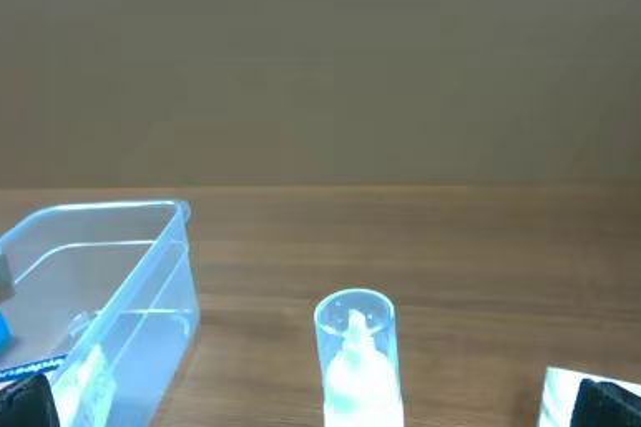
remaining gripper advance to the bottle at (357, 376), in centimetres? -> 7.4 cm
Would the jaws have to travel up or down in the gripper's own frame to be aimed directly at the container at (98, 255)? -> down
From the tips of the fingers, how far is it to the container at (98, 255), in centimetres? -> 37.5 cm
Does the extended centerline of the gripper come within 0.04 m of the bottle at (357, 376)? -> no
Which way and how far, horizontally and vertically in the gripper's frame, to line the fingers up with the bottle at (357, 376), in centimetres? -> 1.0 cm right, 6.1 cm down
